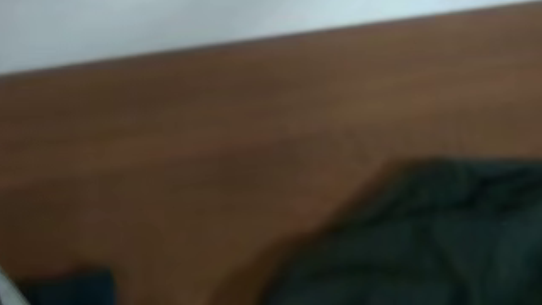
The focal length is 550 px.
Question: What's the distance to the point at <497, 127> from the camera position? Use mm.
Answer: 608 millimetres

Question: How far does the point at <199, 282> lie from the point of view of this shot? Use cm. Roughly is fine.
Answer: 49 centimetres

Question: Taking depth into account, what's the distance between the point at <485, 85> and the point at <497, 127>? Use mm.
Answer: 61 millimetres

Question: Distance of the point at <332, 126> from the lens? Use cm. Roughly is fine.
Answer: 60 centimetres

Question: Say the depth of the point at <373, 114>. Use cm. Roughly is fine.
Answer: 61 centimetres

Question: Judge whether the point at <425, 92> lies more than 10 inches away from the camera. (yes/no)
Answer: Yes

